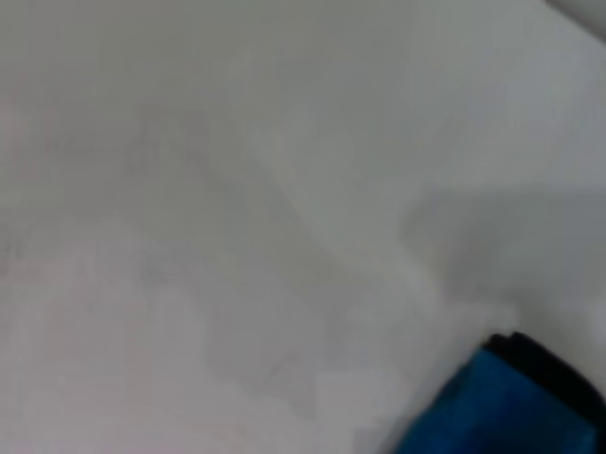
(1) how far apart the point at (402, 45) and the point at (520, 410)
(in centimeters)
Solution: 18.1
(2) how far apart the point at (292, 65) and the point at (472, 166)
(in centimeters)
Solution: 10.1
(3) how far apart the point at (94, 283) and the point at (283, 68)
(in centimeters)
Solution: 13.3
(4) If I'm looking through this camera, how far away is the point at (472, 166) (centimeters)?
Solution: 28.0
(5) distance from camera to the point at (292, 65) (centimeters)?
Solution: 28.1
